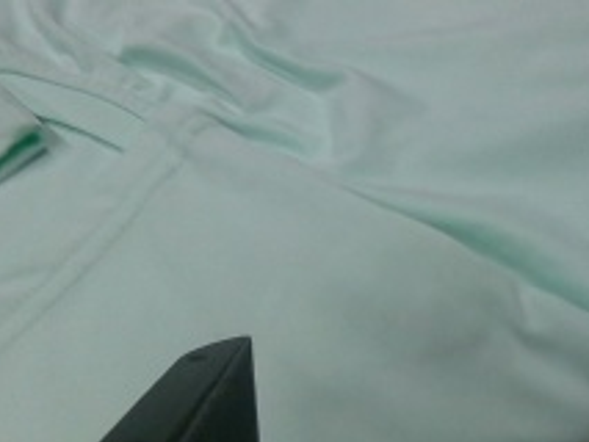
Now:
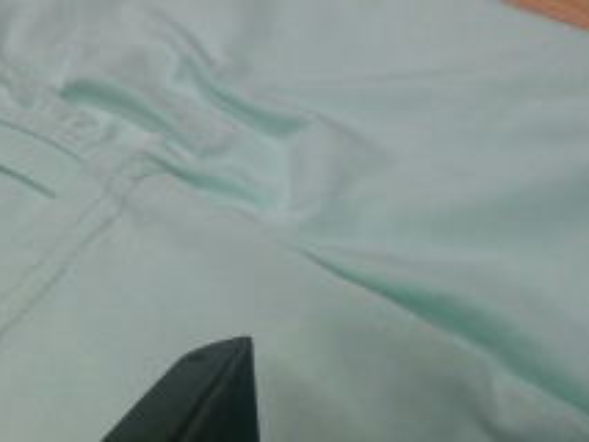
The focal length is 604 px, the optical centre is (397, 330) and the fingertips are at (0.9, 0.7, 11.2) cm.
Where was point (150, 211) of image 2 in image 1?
[210, 160]
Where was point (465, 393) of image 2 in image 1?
[496, 303]
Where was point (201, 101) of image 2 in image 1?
[245, 62]
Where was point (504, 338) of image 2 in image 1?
[530, 257]
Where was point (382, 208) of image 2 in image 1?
[417, 153]
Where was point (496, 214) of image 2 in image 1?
[520, 155]
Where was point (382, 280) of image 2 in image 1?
[422, 212]
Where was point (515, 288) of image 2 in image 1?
[540, 220]
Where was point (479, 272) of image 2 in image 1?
[507, 207]
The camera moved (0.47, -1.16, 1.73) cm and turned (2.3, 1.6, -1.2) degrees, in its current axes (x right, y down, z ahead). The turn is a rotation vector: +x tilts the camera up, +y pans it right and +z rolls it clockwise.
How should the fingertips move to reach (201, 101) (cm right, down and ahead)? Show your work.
Match in image 1: (245, 62)
Lens distortion: small
Corrected for the turn = (245, 62) rotated by (-2.3, -1.6, 1.2) degrees = (235, 85)
Disparity in x = 235 - 201 = 34 px
Pixels from centre = 235 - 397 = -162 px
Depth = (focal length · move right - pixels from centre · move ahead) / disparity = (604 · 0.47 - (-162) · 1.73) / 34 = (283.88 - (-280.26)) / 34 = 564.14 / 34 = 16.6 cm
Right of the camera = (x - centre x) · depth / focal length = (201 - 397) · 16.6 / 604 = -5.4 cm
Down from the camera = (y - centre y) · depth / focal length = (101 - 330) · 16.6 / 604 = -6.3 cm
From the fingertips = (right, down, depth) - fingertips = (-5.4, -6.3, 16.6) - (0.9, 0.7, 11.2) = (-6.3, -7.0, 5.4) cm
Between the fingers? no
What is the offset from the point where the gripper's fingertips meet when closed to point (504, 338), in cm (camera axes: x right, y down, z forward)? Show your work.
Match in image 1: (530, 257)
Lens distortion: small
Corrected for the turn = (530, 257) rotated by (-2.3, -1.6, 1.2) degrees = (513, 284)
Disparity in y = 284 - 338 = -54 px
Pixels from centre = 284 - 330 = -46 px
Depth = (focal length · move down - pixels from centre · move ahead) / disparity = (604 · (-1.16) - (-46) · 1.73) / (-54) = (-700.64 - (-79.58)) / (-54) = -621.06 / (-54) = 11.5 cm
Right of the camera = (x - centre x) · depth / focal length = (504 - 397) · 11.5 / 604 = 2.0 cm
Down from the camera = (y - centre y) · depth / focal length = (338 - 330) · 11.5 / 604 = 0.2 cm
From the fingertips = (right, down, depth) - fingertips = (2.0, 0.2, 11.5) - (0.9, 0.7, 11.2) = (1.1, -0.5, 0.3) cm
Between the fingers? yes
